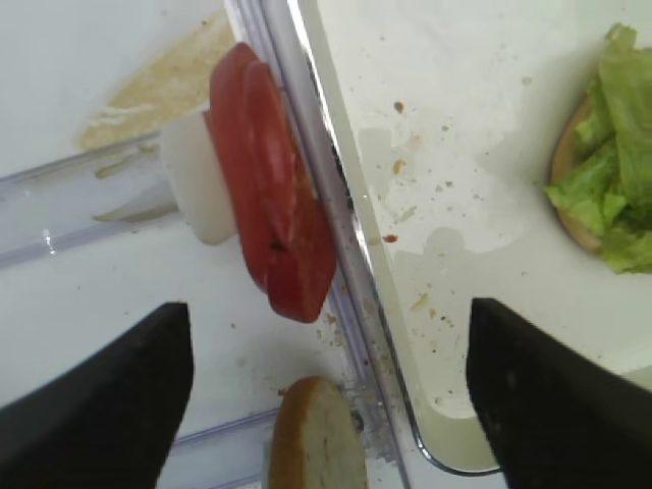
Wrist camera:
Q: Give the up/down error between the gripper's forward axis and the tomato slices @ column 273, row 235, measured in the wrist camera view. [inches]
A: 0.5 up
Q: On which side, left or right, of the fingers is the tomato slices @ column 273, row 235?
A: left
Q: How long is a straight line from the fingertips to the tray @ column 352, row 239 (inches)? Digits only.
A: 3.6
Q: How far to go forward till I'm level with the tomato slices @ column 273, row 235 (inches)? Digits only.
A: 1.4
